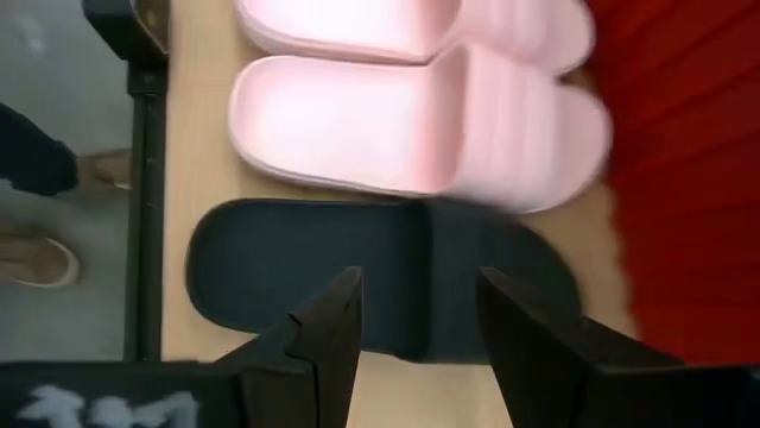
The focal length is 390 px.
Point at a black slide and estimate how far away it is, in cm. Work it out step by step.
Pixel: (273, 245)
Opposite edges: (381, 351), (384, 204)
Size in the image = √((384 − 381)² + (351 − 204)²) = 147 px
Real size ≈ 8.4 cm
Distance from the camera = focal length × real size / size in the image = 390 × 8.4 / 147 = 22.3 cm
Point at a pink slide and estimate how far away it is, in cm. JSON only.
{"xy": [463, 128], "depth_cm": 21.3}
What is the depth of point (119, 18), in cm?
19.9
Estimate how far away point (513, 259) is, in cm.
22.0
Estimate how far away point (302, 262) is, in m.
0.216
